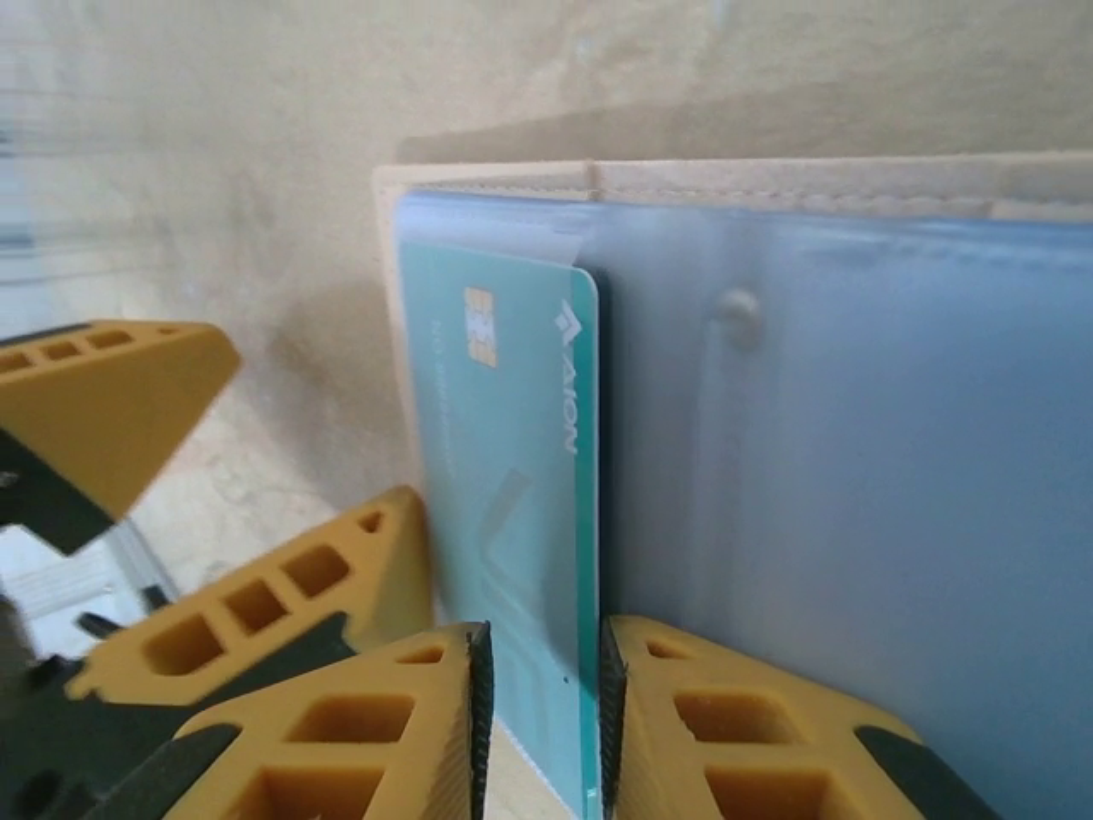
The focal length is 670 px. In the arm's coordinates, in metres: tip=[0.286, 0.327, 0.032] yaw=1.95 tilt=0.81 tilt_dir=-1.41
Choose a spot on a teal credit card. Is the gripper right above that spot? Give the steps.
Teal credit card: pixel (502, 328)
Spot straight below the gripper: (583, 626)
Error right in the image: about -0.018 m
Error up in the image: about 0.043 m
Image right, in the arm's axes = (cos(yaw), sin(yaw)) = (cos(1.95), sin(1.95)) = (-0.370, 0.929)
Image up, in the arm's axes = (-sin(yaw), cos(yaw)) = (-0.929, -0.370)
Move = error right * image right + error up * image up = -0.018 * (-0.370, 0.929) + 0.043 * (-0.929, -0.370) = (-0.033, -0.033) m
Goal = tip + move = (0.286, 0.327) + (-0.033, -0.033) = (0.253, 0.294) m
Distance to move = sqrt((-0.033)^2 + (-0.033)^2) = 0.047 m
Lined up (within 0.02 m)? 0.047 >= 0.02, so no
